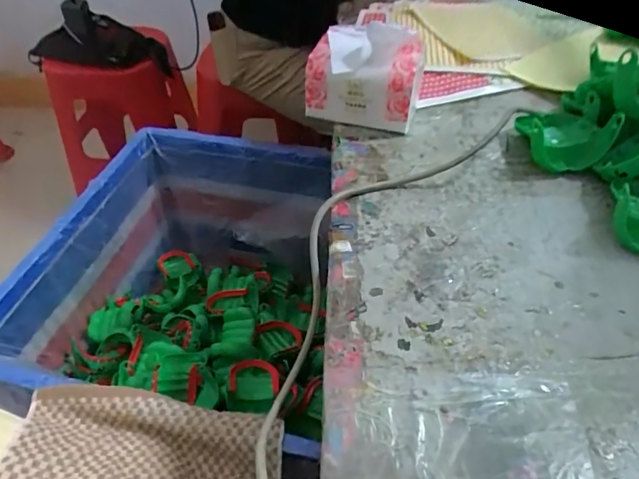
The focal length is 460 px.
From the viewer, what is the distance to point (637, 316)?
376 millimetres

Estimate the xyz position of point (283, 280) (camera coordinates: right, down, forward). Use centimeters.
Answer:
(-8.3, 9.6, 106.4)

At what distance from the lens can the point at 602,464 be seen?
300mm

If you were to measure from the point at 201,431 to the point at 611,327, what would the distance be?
474mm

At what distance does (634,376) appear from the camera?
34.4 centimetres

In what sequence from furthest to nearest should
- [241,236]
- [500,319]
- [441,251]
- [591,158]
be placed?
1. [241,236]
2. [591,158]
3. [441,251]
4. [500,319]

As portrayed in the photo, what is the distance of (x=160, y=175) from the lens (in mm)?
1045

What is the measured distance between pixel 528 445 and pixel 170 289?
35.17 inches

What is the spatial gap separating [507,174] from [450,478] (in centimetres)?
32.5

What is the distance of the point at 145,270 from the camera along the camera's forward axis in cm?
106.2

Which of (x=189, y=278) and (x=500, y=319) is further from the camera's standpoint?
(x=189, y=278)

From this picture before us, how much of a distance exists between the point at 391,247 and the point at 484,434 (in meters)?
0.18

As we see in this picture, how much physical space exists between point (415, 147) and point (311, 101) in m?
0.13

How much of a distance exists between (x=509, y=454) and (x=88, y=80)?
115.2 centimetres

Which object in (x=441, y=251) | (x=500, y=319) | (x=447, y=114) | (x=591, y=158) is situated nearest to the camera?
(x=500, y=319)

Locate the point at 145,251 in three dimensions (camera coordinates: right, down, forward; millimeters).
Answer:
(-398, 27, 1049)

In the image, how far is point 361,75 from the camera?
1.605 feet

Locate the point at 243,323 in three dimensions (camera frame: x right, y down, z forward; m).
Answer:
(-0.133, 0.147, 0.804)

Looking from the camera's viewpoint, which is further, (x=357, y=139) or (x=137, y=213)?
(x=137, y=213)

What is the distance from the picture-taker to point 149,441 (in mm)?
593

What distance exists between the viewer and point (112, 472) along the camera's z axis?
53.3 centimetres

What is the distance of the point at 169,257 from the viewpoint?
1.10m

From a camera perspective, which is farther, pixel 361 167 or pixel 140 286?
pixel 140 286
